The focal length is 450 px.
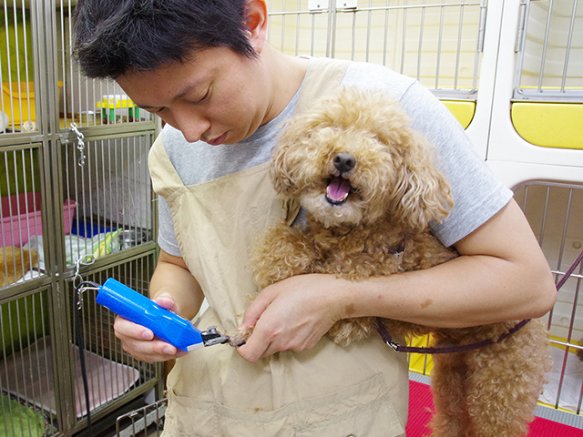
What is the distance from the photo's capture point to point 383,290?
0.73 meters

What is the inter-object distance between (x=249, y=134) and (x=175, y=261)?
367 millimetres

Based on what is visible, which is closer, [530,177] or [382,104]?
[382,104]

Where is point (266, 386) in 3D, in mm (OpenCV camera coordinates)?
(-42, 279, 750)

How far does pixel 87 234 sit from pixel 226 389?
4.33 feet

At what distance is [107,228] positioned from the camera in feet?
6.24

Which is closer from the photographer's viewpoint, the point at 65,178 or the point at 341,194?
the point at 341,194

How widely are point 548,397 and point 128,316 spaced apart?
147 cm

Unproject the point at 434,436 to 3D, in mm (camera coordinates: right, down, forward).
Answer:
(337, 513, 1062)

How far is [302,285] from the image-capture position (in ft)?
2.44

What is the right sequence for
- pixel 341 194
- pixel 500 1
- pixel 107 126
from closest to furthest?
pixel 341 194 < pixel 500 1 < pixel 107 126

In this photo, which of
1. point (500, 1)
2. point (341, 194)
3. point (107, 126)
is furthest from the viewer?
point (107, 126)

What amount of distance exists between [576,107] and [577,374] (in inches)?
38.1

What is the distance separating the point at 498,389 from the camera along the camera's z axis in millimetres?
856

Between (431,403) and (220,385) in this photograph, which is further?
(431,403)

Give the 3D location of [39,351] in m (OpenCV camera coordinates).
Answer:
(-1.06, 0.56, 1.90)

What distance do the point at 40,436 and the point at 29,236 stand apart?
2.34ft

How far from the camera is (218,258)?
82 centimetres

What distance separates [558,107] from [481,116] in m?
0.20

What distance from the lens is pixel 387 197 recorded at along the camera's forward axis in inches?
29.3

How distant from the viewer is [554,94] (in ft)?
4.16

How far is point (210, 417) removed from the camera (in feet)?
2.56

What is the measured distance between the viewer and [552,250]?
1925 mm
